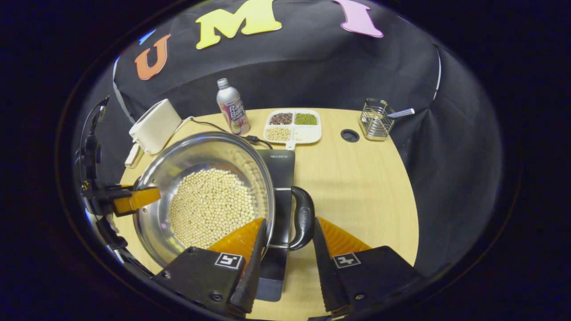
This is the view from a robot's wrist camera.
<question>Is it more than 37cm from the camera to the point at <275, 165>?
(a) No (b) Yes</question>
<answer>a</answer>
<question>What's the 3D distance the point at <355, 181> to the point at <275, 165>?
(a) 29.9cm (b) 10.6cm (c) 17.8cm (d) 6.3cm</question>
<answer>c</answer>
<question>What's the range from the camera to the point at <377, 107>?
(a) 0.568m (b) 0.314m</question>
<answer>b</answer>
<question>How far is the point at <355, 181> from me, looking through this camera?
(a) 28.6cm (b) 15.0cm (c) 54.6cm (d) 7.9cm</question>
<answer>a</answer>
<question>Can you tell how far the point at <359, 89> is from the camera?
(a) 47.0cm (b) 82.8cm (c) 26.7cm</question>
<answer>a</answer>
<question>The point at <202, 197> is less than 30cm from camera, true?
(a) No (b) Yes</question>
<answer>b</answer>
